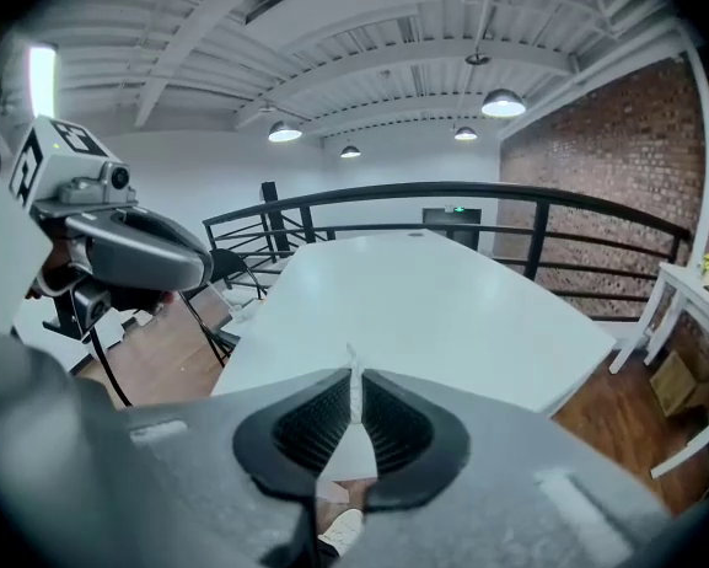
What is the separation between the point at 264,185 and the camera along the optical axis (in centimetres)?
229.7

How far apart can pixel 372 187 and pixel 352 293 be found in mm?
796

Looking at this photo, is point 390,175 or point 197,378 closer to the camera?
point 197,378

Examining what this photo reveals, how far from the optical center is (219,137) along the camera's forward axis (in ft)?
7.625

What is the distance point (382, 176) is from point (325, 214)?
2189 millimetres

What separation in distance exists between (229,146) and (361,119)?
2.947 metres

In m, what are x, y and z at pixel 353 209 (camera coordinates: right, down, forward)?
(-0.045, -2.468, 5.879)

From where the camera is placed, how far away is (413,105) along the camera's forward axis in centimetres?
284.8

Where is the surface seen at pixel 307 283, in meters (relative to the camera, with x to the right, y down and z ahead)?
(-0.119, -0.001, 0.467)

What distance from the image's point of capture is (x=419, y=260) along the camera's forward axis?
516 mm

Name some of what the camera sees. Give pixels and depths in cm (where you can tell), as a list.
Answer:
- thin white tissue (354,410)
- black railing (504,208): 421.9 cm

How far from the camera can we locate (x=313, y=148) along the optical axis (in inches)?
184.08

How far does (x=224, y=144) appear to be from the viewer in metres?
2.466

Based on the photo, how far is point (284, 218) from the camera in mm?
2637

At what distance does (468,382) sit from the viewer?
0.603 feet

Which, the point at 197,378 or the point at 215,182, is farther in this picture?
the point at 215,182

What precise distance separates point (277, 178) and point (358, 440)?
15.933ft

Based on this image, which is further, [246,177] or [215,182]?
[246,177]
